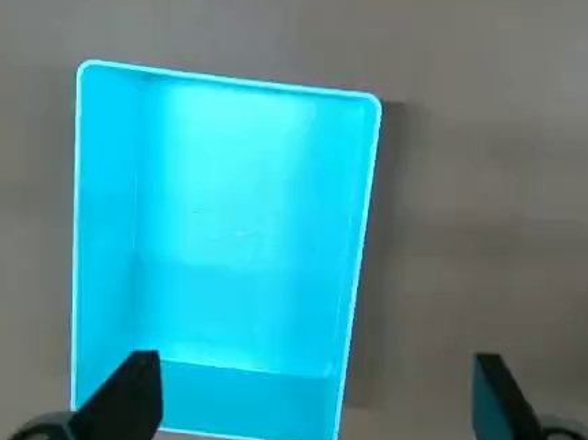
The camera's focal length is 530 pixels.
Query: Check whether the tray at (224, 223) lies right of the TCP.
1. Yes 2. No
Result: 2.
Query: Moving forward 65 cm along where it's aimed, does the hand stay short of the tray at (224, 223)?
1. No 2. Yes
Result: 1.
